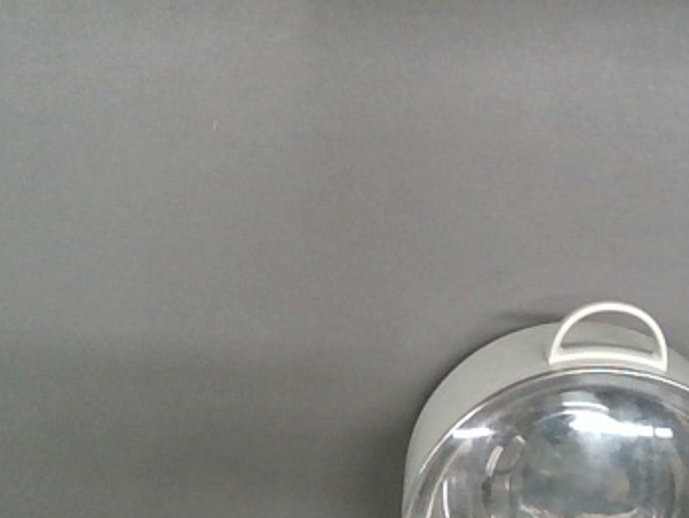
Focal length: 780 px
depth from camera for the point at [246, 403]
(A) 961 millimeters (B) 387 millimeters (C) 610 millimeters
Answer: C
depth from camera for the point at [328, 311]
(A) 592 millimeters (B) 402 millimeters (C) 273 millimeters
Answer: A
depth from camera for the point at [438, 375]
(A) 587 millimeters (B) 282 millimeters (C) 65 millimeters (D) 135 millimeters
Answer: A
